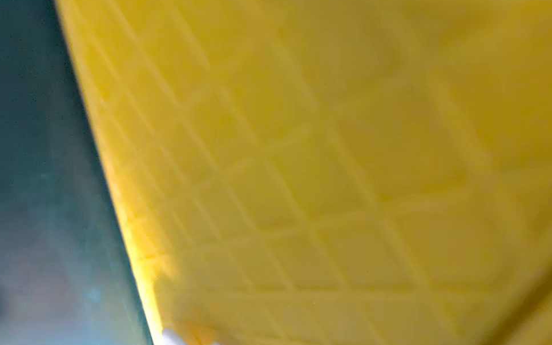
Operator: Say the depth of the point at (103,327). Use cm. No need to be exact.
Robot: ~11 cm
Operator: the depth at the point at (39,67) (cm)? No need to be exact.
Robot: ~6 cm
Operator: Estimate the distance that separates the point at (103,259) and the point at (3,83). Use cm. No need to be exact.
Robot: ~5 cm
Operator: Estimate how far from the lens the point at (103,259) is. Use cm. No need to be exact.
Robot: ~10 cm
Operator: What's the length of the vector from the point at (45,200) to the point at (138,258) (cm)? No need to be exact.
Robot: ~3 cm
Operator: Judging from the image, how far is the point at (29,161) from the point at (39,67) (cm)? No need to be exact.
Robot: ~2 cm
